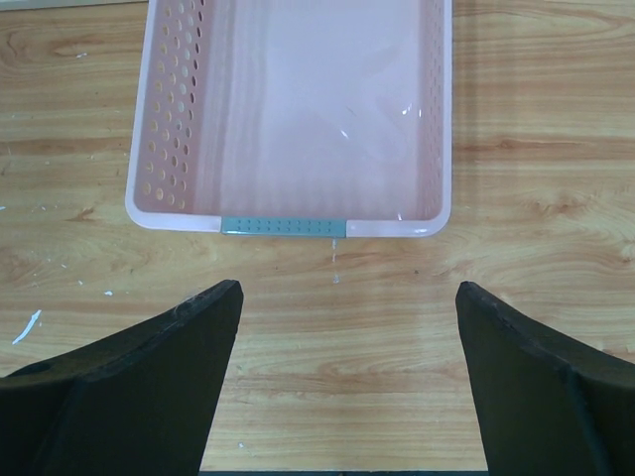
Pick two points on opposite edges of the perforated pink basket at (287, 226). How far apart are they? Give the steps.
Real size ≈ 20.7 cm
Edges: (136, 118), (450, 118)
Size in the image = 450 - 136 = 314 px
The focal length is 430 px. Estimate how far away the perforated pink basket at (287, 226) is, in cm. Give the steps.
Depth = focal length · real size / size in the image = 430 · 20.7 / 314 = 28.3 cm
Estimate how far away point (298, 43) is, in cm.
37.5
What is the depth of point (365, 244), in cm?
34.9
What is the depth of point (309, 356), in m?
0.338
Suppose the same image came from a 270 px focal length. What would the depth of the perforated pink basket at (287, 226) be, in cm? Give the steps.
Depth = focal length · real size / size in the image = 270 · 20.7 / 314 = 17.8 cm
